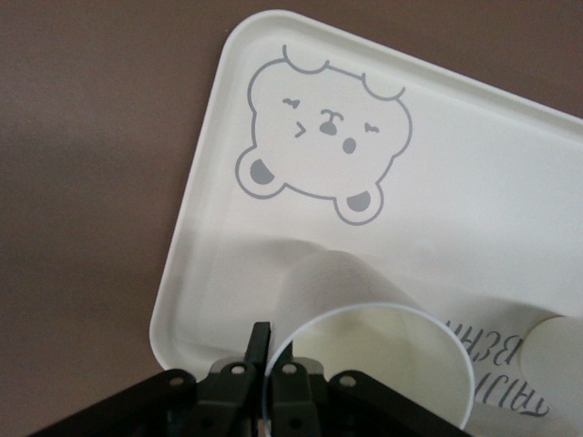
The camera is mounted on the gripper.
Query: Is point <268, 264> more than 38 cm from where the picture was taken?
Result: No.
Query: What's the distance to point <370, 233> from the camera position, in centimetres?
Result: 22.3 cm.
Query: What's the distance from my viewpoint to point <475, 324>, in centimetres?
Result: 23.8 cm.
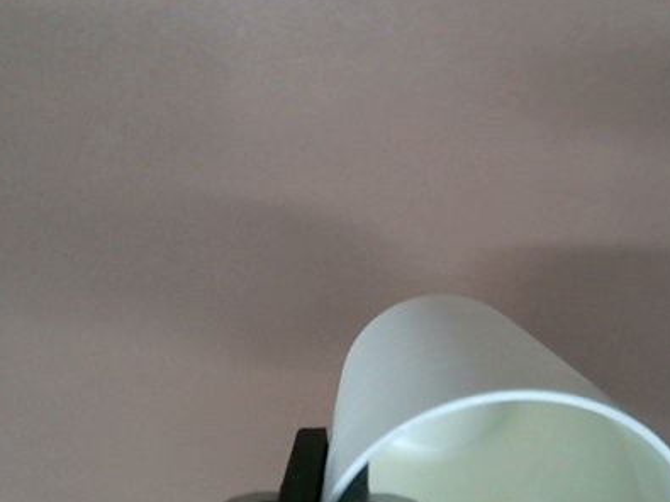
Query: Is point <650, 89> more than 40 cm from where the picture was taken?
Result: No.
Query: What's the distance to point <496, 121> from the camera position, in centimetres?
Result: 24.9 cm.
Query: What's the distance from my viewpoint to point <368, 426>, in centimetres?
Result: 13.5 cm.
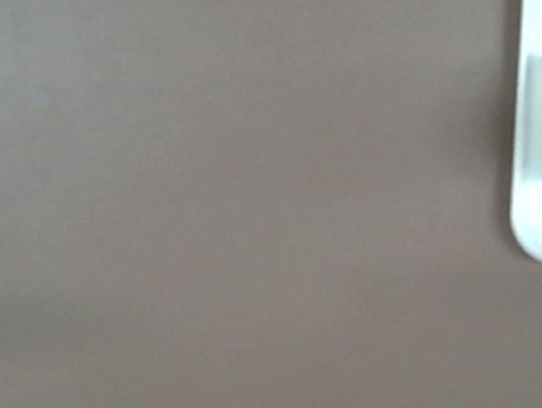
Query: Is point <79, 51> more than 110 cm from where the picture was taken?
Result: No.
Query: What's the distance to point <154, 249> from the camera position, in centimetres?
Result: 47.4 cm.
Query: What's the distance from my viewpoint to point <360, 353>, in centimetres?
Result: 47.8 cm.
